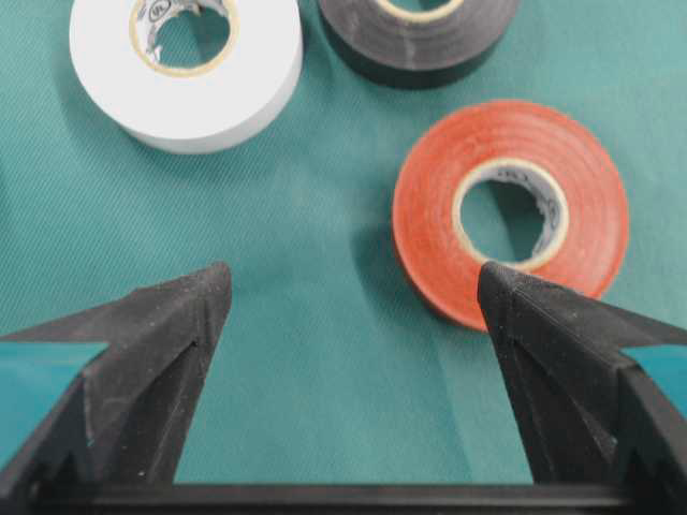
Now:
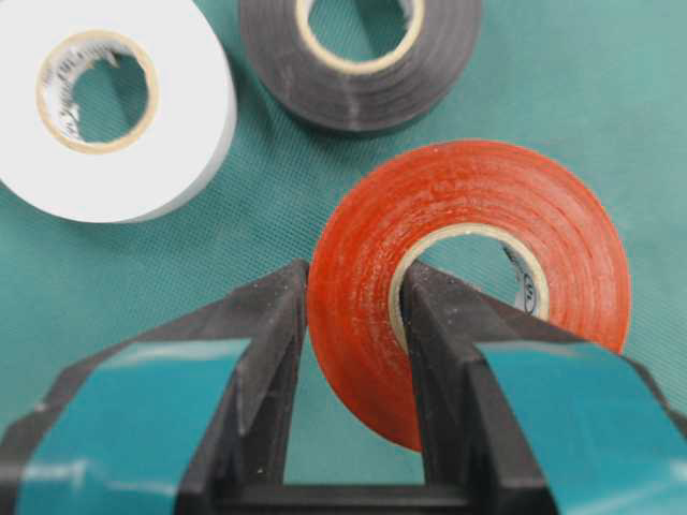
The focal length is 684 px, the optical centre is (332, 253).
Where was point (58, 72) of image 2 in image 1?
[149, 13]
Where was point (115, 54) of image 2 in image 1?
[200, 6]
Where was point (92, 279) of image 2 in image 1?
[157, 201]
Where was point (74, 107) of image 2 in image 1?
[157, 48]
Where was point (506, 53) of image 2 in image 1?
[545, 24]
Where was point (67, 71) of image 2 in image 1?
[156, 14]
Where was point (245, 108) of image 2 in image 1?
[309, 57]
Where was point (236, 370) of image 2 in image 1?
on the gripper
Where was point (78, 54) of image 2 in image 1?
[168, 1]
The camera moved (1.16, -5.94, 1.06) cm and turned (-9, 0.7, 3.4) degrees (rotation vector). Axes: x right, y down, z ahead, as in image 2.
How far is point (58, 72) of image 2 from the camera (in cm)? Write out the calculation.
In image 1: (149, 13)
Lens distortion: small
Corrected for the turn = (149, 13) rotated by (9, -0.7, -3.4) degrees = (108, -104)
Shift in y = -104 − 72 = -176 px
Pixels from centre = -104 − 253 = -357 px
Depth = (focal length × move down − pixels from centre × move ahead) / shift = (684 × (-5.94) − (-357) × 1.06) / (-176) = (-4062.96 − (-378.42)) / (-176) = -3684.54 / (-176) = 20.9 cm
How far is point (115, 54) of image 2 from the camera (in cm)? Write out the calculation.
In image 1: (200, 6)
Lens distortion: small
Corrected for the turn = (200, 6) rotated by (9, -0.7, -3.4) degrees = (162, -115)
Shift in y = -115 − 54 = -169 px
Pixels from centre = -115 − 253 = -368 px
Depth = (focal length × move down − pixels from centre × move ahead) / shift = (684 × (-5.94) − (-368) × 1.06) / (-169) = (-4062.96 − (-390.08)) / (-169) = -3672.88 / (-169) = 21.7 cm
